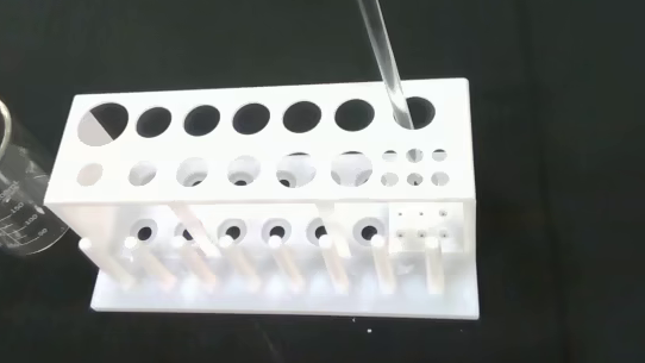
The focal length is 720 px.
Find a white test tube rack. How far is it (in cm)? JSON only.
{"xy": [174, 189], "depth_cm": 37.9}
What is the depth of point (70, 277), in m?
0.464
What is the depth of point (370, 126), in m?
0.376
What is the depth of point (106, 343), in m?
0.435
